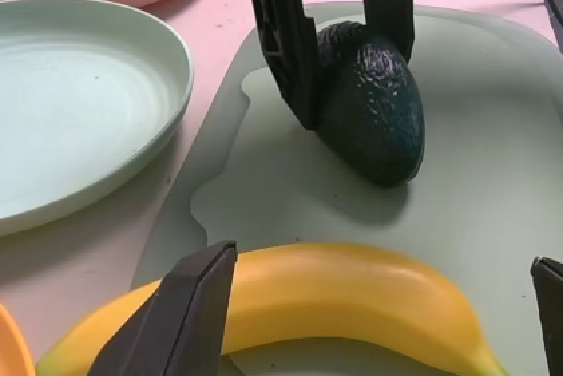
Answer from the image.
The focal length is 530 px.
Input: Give the avocado's coordinates in the camera frame, in metres, with axes x right, y down, z forward.
Output: [0.013, -0.062, 0.235]
Input: Locate the banana in 3D relative to the camera. Output x, y, z in metres, where the axes are x right, y down, z forward.
Output: [-0.013, 0.017, 0.176]
